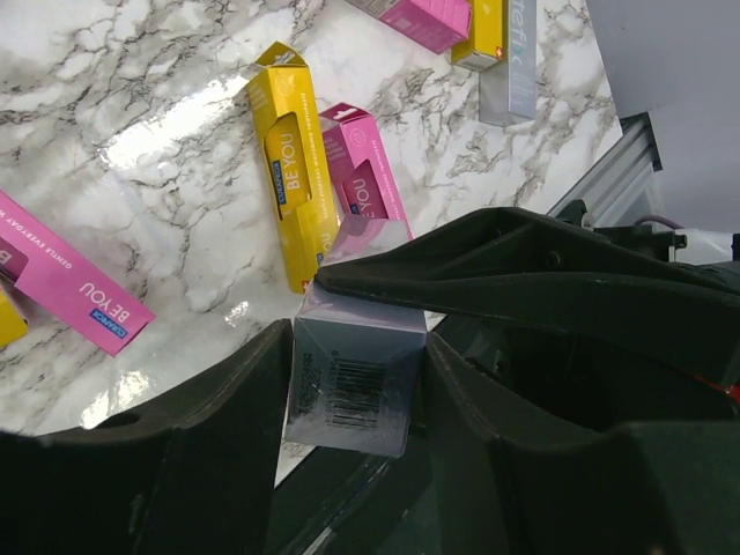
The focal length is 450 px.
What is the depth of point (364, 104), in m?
0.388
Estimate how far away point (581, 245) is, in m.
0.146
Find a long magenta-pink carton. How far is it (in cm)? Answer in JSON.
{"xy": [50, 272], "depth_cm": 23.7}
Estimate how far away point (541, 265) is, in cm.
16.2
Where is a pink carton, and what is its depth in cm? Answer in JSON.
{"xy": [363, 179], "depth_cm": 36.1}
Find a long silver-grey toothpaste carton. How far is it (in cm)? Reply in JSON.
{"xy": [359, 353], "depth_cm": 13.1}
